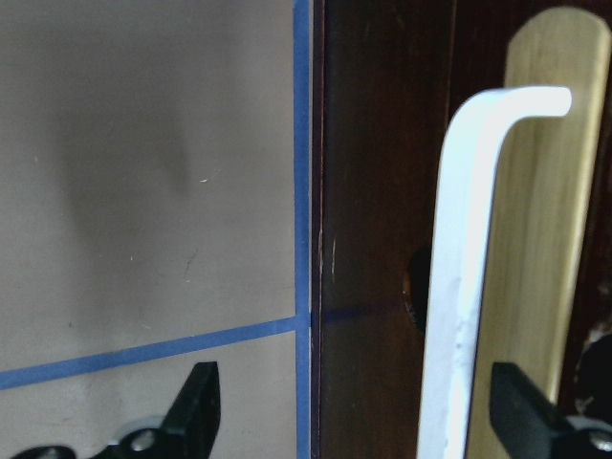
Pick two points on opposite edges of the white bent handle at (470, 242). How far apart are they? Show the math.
Physical size ≈ 10.4 cm
Edge pixels: (421, 406), (518, 88)
Size in the image = √((518 − 421)² + (406 − 88)²) = 332 px
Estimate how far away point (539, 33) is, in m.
0.12
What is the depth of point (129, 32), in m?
0.22
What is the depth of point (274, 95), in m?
0.26
